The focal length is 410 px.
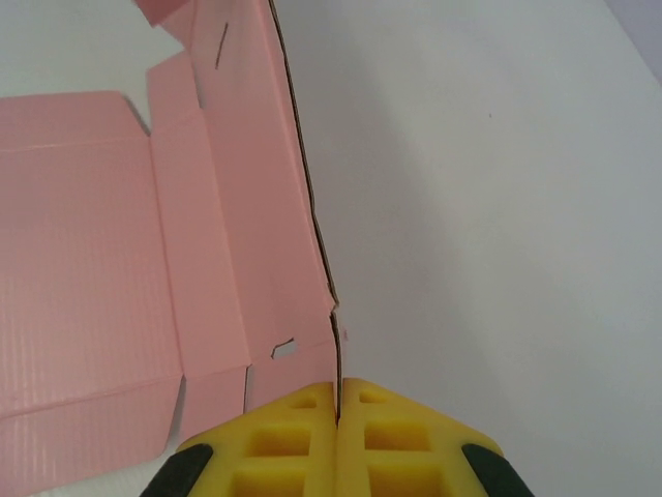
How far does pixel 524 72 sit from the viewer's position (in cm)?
35.1

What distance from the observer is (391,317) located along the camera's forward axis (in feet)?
0.837

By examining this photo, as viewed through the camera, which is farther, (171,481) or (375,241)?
(375,241)

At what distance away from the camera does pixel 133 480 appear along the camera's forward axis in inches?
7.57

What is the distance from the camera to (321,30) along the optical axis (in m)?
0.305

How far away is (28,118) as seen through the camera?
0.222m

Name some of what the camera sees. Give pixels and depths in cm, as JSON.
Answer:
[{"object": "pink paper box", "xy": [93, 238], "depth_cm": 21.1}]

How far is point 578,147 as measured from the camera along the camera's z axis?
34.3 cm

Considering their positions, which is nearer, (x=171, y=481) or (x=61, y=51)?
(x=171, y=481)

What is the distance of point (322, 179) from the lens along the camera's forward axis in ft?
0.885

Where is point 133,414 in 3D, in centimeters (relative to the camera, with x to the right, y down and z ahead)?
(-9.5, 8.0, 19.2)

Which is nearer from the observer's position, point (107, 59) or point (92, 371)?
point (92, 371)

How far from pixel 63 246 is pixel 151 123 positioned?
0.084 m

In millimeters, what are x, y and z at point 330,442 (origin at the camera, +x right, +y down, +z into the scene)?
(0, 32, 65)

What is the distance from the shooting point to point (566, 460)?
25.9cm

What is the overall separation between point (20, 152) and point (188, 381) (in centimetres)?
15.4

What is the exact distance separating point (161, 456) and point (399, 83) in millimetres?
289

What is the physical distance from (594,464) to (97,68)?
16.07 inches
